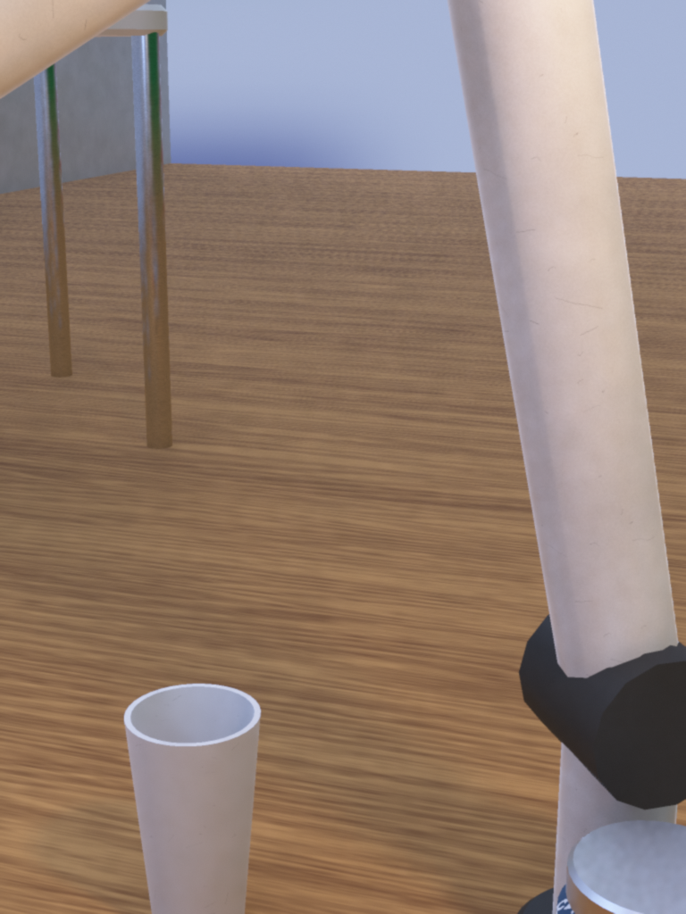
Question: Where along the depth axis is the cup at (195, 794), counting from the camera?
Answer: approximately 64.6 cm

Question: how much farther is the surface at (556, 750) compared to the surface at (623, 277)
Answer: approximately 34.5 cm

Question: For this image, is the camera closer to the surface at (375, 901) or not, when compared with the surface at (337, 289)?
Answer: yep

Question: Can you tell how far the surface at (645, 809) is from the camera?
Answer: approximately 57.4 cm

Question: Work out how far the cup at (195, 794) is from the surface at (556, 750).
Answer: approximately 30.0 cm

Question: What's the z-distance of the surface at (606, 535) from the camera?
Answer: approximately 54.6 cm

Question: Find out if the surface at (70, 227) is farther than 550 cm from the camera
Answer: nope

